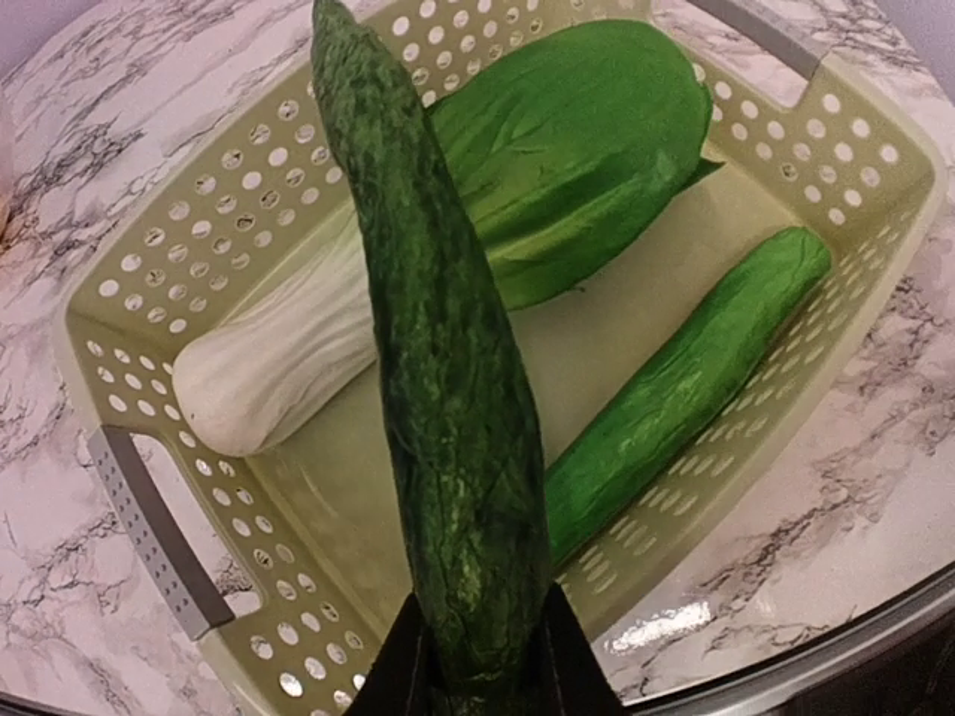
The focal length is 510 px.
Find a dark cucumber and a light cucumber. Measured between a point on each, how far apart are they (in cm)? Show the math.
Dark cucumber: pixel (433, 373), depth ≈ 7.7 cm
Light cucumber: pixel (687, 390), depth ≈ 17.0 cm
Difference across the image ≈ 8.4 cm
Depth difference = 17.0 − 7.7 = 9.3 cm
Total distance = √(difference across the image² + depth difference²) = √(8.4² + 9.3²) = 12.5 cm
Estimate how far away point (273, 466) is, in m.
0.215
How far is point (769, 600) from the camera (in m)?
0.170
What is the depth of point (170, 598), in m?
0.125
